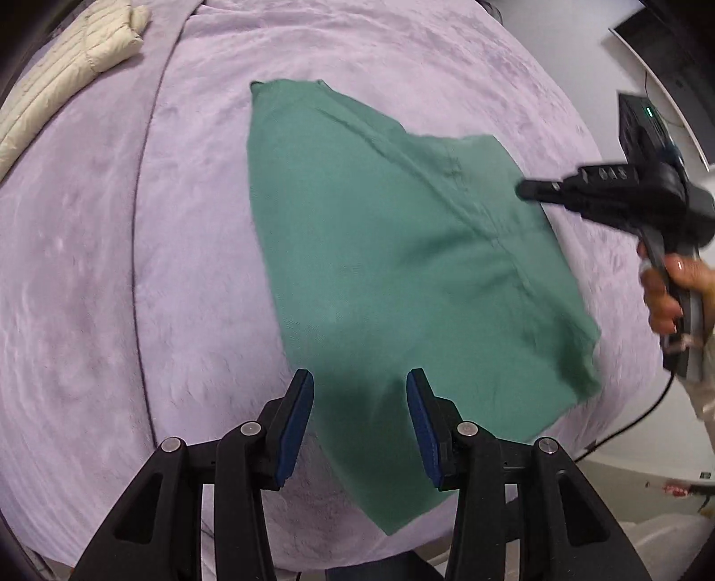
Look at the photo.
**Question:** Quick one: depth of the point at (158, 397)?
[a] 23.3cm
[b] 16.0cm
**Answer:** b

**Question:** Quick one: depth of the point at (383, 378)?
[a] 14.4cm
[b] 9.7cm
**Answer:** a

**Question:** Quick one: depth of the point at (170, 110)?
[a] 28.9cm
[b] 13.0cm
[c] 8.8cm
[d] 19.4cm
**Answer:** d

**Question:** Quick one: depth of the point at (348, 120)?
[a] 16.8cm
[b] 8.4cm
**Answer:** a

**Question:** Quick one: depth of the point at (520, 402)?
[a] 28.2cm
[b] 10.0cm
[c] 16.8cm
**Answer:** c

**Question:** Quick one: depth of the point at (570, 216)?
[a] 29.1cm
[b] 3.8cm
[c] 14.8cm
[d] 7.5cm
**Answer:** a

